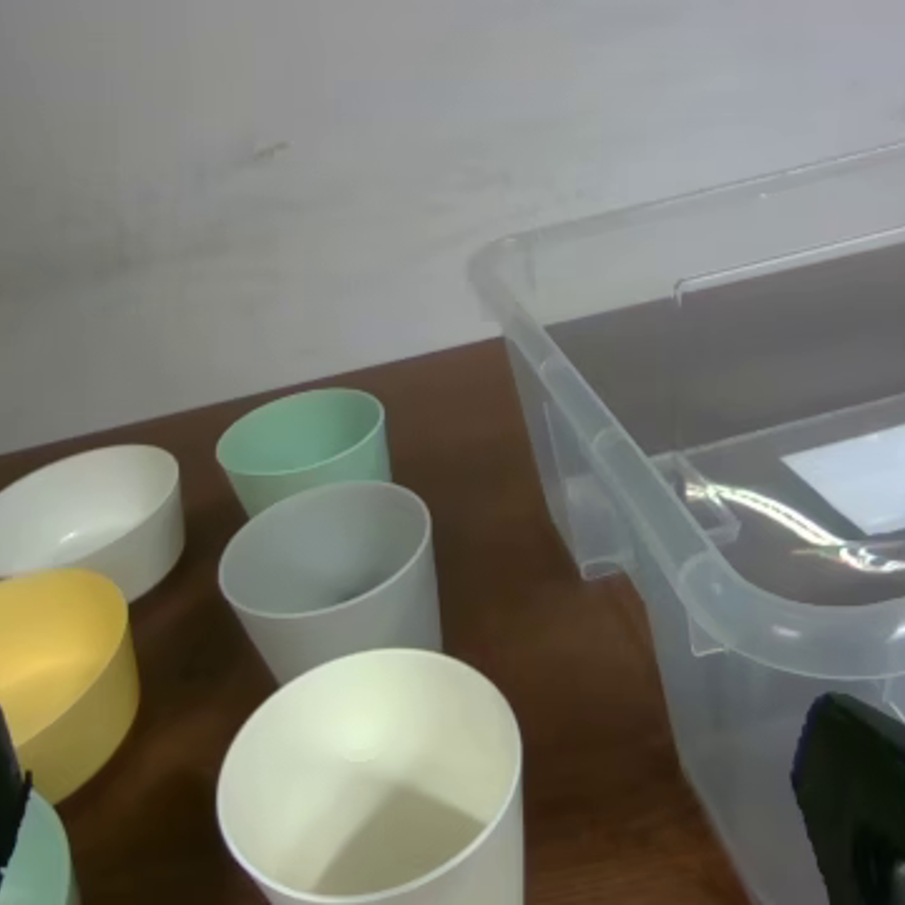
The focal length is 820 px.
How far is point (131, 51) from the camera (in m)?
0.52
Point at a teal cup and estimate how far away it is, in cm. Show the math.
Pixel: (305, 441)
Opposite edges: (225, 468), (382, 425)
Apparent size = √((382 - 225)² + (468 - 425)²) = 163 px
Real size ≈ 7.5 cm
Depth = focal length × real size / apparent size = 820 × 7.5 / 163 = 37.7 cm
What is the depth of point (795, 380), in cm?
41.9
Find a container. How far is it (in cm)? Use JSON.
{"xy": [863, 355], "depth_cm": 41.6}
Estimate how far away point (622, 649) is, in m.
0.33
